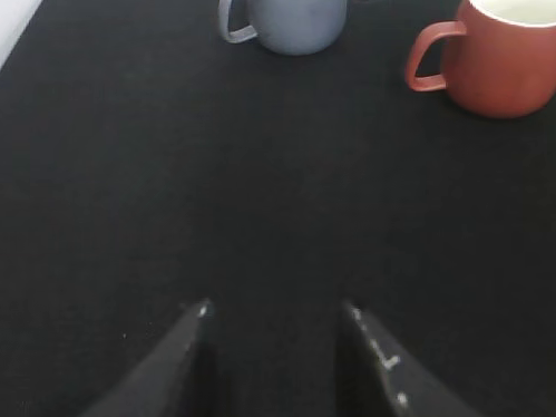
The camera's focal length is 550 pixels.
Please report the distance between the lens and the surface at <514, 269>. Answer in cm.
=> Approx. 33.8 cm
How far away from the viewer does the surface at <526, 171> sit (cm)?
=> Approx. 39.2 cm
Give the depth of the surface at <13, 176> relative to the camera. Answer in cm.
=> Approx. 39.4 cm
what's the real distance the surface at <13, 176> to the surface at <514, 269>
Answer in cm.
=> Approx. 34.3 cm
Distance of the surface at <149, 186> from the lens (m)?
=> Approx. 0.386 m
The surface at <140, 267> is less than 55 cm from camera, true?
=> Yes
